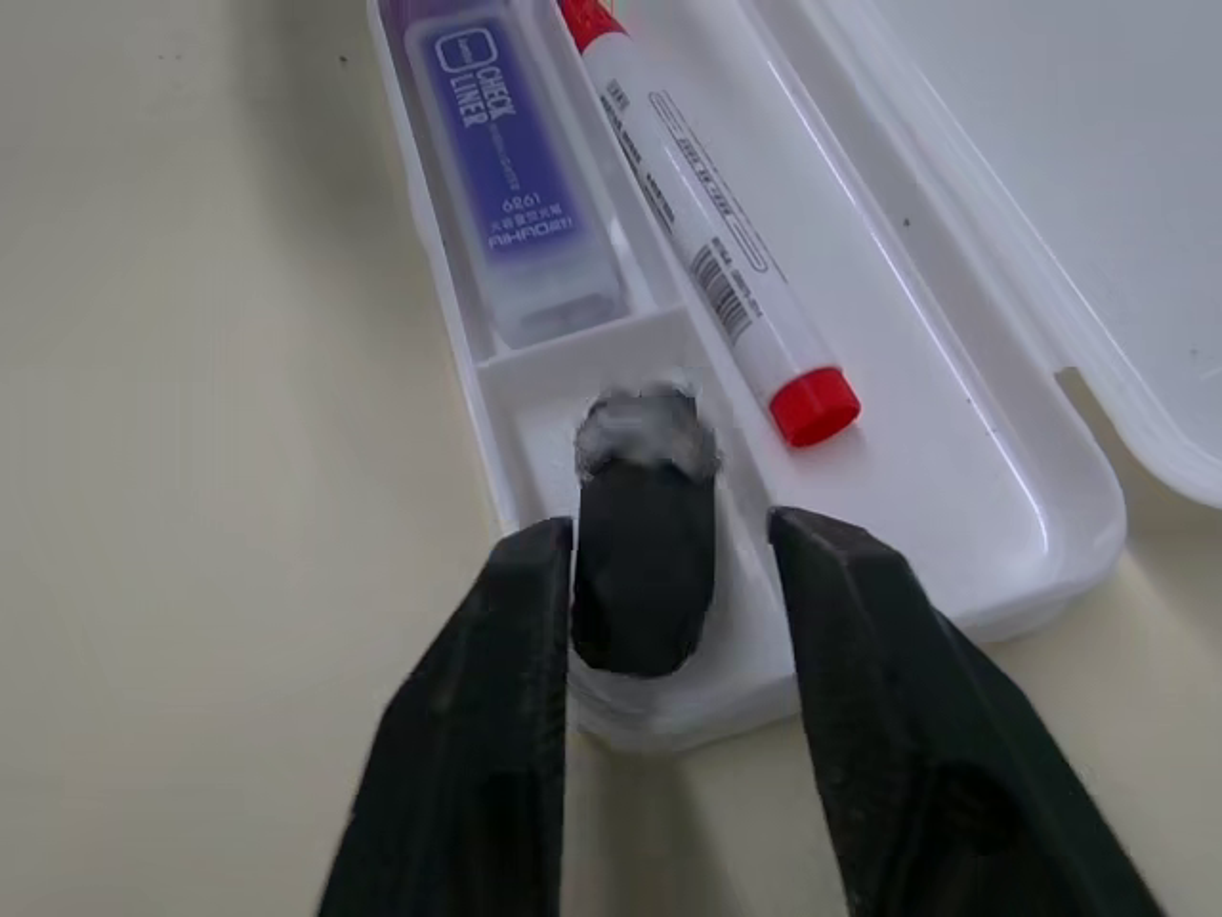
Operator: I'm curious how wide the small dark stub is.
Robot: 0.8 inches.
Operator: How long is the small dark stub, as best you can tell?
Robot: 1.6 inches.
Operator: What's the length of the vector from the small dark stub to the purple marker?
Robot: 3.3 inches.
